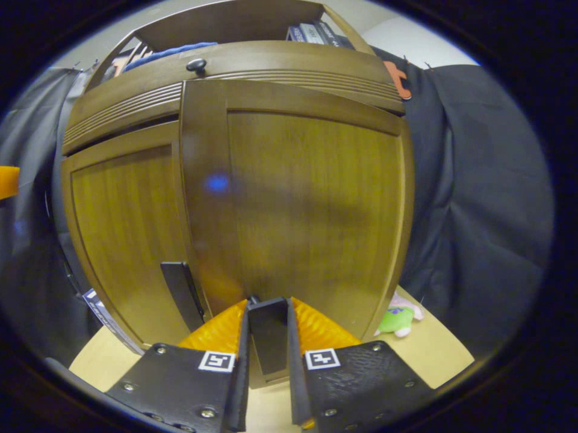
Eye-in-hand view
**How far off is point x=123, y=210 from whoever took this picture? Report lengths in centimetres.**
approx. 17.9 cm

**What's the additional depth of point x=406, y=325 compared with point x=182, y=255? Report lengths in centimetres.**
approx. 18.5 cm

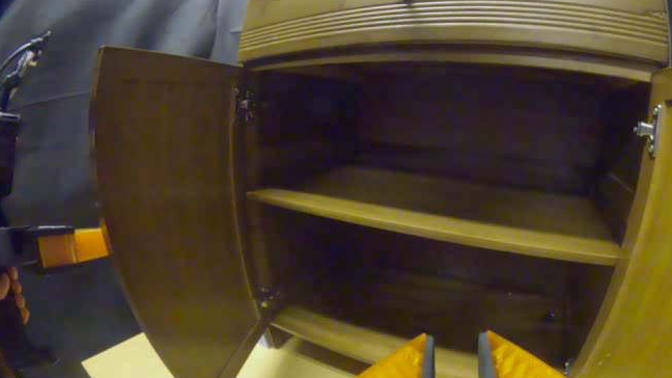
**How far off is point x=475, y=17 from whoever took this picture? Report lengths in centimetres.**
approx. 25.7 cm

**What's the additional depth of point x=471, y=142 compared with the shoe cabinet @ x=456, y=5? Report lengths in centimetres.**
approx. 31.0 cm

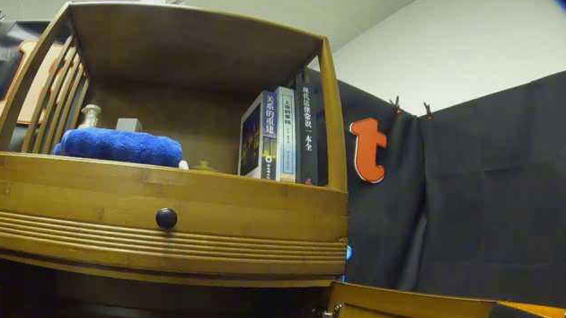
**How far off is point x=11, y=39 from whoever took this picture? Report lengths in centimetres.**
approx. 52.3 cm

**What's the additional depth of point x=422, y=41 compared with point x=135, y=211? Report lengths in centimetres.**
approx. 110.7 cm

